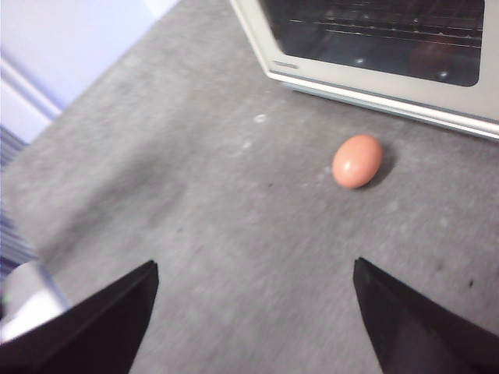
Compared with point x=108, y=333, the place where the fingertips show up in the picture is higher.
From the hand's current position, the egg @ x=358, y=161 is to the right.
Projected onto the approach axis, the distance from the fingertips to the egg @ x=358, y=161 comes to 0.22 m.
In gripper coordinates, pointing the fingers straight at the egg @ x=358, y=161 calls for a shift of 0.10 m right and 0.03 m down.
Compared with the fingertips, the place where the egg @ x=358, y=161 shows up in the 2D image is higher.
